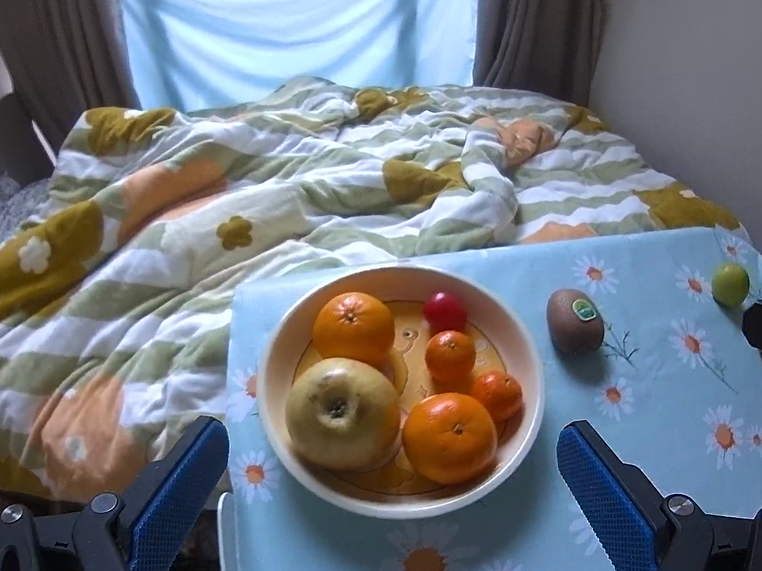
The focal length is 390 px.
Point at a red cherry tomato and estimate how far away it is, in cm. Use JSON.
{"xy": [443, 310], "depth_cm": 30.1}
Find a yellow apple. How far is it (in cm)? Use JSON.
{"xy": [341, 413], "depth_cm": 21.4}
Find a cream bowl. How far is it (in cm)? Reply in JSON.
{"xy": [527, 394], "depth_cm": 25.9}
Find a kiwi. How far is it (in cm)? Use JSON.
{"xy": [575, 321], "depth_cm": 28.9}
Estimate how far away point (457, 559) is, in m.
0.210
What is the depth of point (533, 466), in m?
0.249
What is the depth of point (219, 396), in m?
0.461
